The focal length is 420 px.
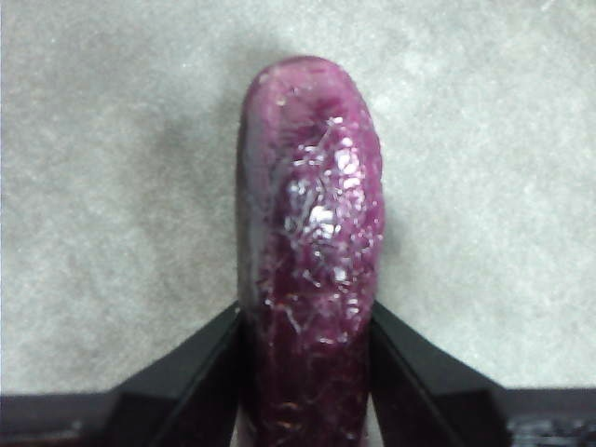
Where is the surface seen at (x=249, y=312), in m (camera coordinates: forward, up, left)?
(0.104, -0.022, 0.014)

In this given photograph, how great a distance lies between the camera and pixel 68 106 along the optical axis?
0.498 ft

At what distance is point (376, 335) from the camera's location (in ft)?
0.351

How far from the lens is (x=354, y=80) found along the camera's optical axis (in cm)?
15.2

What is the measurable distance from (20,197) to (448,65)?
15.8 centimetres

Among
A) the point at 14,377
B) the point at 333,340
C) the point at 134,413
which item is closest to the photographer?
the point at 134,413

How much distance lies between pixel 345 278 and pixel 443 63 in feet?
0.320

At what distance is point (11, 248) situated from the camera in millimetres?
147

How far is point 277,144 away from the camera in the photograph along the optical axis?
96 millimetres

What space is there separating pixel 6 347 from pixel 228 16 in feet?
0.457

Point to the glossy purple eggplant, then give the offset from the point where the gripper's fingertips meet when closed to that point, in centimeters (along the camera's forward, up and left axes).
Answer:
[312, 224], offset (-3.6, 2.7, -0.2)

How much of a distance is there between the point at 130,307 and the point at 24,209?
2.01 inches

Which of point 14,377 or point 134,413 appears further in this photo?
point 14,377

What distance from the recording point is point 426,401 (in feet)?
0.260

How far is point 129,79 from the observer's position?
15.2 centimetres

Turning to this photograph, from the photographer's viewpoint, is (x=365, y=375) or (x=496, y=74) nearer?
(x=365, y=375)

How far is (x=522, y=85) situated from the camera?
0.498ft

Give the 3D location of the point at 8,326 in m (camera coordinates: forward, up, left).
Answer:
(0.145, -0.035, 0.101)
